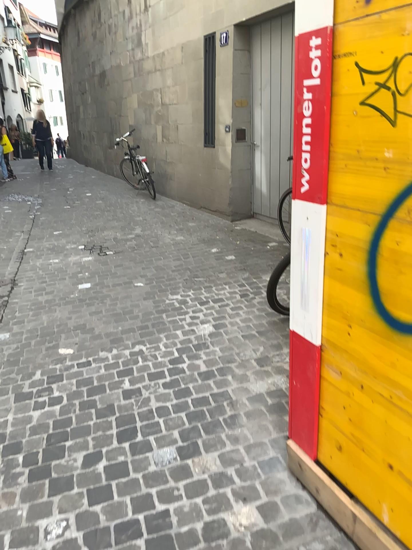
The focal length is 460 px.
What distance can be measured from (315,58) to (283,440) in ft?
5.20

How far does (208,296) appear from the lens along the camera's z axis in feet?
12.2

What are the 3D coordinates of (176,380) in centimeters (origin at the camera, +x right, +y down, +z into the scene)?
(-17, 63, 260)

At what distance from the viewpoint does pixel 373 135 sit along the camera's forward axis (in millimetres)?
1218

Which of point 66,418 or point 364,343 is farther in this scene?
point 66,418

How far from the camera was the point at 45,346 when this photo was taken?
3119mm

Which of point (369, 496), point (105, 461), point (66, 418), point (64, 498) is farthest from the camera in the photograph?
point (66, 418)

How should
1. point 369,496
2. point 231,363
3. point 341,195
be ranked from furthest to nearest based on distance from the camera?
point 231,363 → point 369,496 → point 341,195

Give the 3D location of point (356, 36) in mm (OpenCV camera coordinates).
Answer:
(401, -616, 1213)

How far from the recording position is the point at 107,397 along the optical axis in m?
2.50

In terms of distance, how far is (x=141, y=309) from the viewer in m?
3.57

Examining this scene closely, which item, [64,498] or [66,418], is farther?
[66,418]

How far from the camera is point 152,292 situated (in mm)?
3912

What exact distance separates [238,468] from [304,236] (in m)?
1.05

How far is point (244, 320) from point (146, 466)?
57.8 inches

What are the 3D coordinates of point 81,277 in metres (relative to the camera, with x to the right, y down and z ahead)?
(-1.19, 0.08, 4.41)

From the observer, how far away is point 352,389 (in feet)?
4.89

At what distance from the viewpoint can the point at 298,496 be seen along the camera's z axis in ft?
5.87

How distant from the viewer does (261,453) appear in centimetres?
201

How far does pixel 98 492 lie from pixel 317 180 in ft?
4.89

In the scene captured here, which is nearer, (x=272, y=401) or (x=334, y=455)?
(x=334, y=455)

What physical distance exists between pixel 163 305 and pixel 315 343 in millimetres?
2138

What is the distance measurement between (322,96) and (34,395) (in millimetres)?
2169
